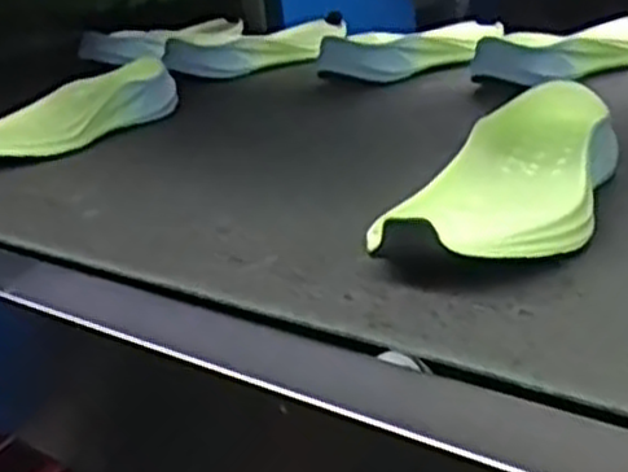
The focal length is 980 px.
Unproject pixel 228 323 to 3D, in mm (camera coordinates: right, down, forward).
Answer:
(-40, 41, 461)

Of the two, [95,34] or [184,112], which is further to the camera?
[95,34]

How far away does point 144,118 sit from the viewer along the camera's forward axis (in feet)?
3.019

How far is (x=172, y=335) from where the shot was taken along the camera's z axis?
0.454 metres

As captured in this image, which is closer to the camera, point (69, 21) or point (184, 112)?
point (184, 112)

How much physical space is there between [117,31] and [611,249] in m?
1.022

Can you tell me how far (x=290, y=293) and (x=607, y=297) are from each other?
0.153 meters

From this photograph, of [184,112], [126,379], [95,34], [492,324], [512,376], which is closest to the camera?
[512,376]

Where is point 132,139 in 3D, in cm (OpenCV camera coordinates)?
(-16.2, -8.7, 88.5)

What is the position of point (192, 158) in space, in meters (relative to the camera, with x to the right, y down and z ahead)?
(-0.102, -0.065, 0.830)

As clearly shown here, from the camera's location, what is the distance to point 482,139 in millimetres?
600

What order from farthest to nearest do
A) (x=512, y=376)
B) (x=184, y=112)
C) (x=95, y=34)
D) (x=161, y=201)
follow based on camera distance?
(x=95, y=34) → (x=184, y=112) → (x=161, y=201) → (x=512, y=376)

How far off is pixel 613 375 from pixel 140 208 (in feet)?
1.335

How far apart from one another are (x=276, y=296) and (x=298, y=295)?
11 millimetres

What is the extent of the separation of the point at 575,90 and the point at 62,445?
2.675 ft

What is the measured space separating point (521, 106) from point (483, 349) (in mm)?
264

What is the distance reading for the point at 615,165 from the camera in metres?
0.605

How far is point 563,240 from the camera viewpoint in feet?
1.561

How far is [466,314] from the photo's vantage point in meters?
0.438

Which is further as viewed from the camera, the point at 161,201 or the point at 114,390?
the point at 114,390

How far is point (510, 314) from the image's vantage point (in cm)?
43.1

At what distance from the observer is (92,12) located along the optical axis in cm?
129.2

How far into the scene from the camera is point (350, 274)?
50.4cm
